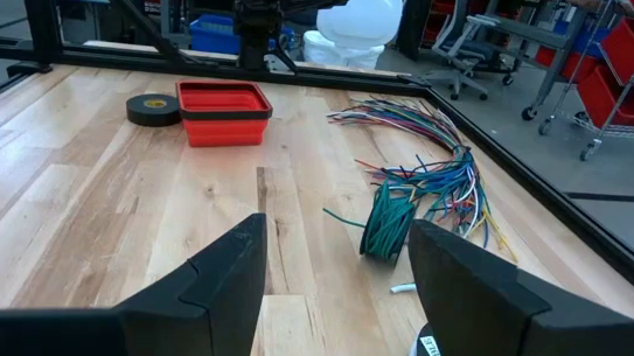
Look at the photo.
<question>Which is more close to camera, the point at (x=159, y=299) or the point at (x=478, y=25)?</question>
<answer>the point at (x=159, y=299)</answer>
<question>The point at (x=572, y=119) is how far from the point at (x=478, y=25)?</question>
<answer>115.6 centimetres</answer>
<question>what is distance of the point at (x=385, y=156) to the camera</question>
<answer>53.3 centimetres</answer>
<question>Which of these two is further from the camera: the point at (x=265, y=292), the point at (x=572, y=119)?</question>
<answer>the point at (x=572, y=119)</answer>
